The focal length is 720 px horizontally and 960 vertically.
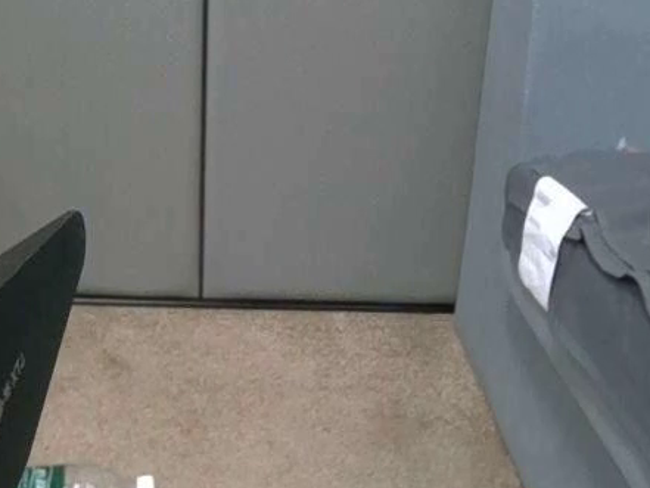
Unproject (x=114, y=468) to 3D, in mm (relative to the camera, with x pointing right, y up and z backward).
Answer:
(-226, -181, -772)

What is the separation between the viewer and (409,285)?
105.2cm

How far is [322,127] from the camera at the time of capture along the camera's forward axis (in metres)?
0.941

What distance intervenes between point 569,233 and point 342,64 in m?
0.388

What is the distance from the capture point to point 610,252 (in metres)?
0.555

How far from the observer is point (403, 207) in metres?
1.002

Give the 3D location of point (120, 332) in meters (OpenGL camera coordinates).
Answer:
(-0.274, -0.089, -0.961)

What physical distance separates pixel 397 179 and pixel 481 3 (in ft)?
0.676

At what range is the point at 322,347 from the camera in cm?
100.2

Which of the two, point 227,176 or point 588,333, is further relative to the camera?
point 227,176

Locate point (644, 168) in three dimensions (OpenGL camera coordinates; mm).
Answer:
(323, 57, -720)

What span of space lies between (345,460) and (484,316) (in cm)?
24.3

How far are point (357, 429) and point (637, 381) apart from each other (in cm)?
40.8

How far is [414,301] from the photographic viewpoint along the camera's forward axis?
1.076m

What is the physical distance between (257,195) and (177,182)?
0.107 meters

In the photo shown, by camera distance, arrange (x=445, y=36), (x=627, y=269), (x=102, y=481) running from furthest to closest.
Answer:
1. (x=445, y=36)
2. (x=102, y=481)
3. (x=627, y=269)

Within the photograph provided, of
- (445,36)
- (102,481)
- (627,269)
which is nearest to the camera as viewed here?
(627,269)

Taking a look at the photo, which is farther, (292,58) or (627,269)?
(292,58)

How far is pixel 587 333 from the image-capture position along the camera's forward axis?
0.587m

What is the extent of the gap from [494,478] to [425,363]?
194mm

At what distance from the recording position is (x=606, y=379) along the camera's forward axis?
56.4 centimetres

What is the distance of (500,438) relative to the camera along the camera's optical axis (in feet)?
2.906
